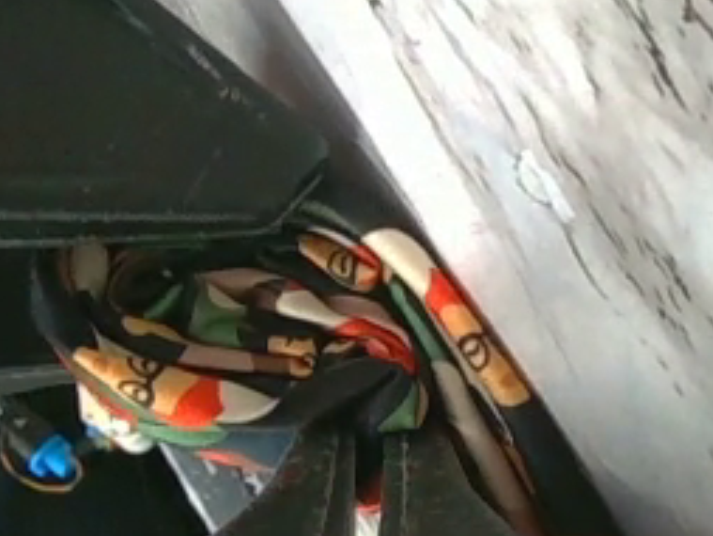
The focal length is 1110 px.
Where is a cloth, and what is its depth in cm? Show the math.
Location: (322, 323)
Endpoints: (38, 260), (562, 435)
Apparent span = √((562 − 38)² + (435 − 260)²) = 552 px
Physical span ≈ 6.7 cm
Depth = focal length × physical span ÷ apparent span = 1110 × 6.7 ÷ 552 = 13.5 cm
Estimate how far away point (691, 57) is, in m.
0.07
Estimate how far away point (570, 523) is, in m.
0.12
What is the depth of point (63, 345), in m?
0.13
